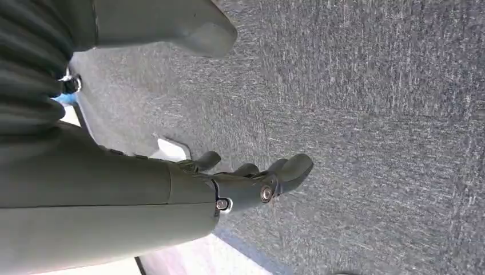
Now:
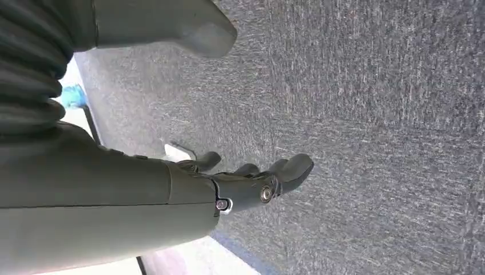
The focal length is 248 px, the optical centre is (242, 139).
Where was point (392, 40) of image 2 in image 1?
[381, 28]
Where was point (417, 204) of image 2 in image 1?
[408, 189]
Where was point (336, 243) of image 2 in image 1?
[330, 230]
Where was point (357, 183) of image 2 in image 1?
[350, 170]
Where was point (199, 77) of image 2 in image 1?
[191, 70]
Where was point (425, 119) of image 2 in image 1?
[415, 105]
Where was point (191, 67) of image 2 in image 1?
[182, 60]
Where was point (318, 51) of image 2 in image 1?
[309, 40]
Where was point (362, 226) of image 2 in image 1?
[355, 213]
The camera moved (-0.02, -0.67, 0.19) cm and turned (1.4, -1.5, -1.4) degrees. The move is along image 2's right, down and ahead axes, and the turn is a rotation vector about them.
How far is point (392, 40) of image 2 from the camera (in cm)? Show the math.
Same point in image 1: (381, 28)
Lens distortion: small
Without the rotation = (381, 28) rotated by (-1.4, 1.5, 1.4) degrees = (391, 37)
Shift in y = 37 − 40 = -3 px, too small to triangulate
Depth by eye ≈ 48.3 cm
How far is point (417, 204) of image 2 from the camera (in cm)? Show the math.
Same point in image 1: (408, 189)
Lens distortion: small
Without the rotation = (408, 189) rotated by (-1.4, 1.5, 1.4) degrees = (417, 201)
Shift in y = 201 − 204 = -3 px, too small to triangulate
Depth by eye ≈ 55.2 cm
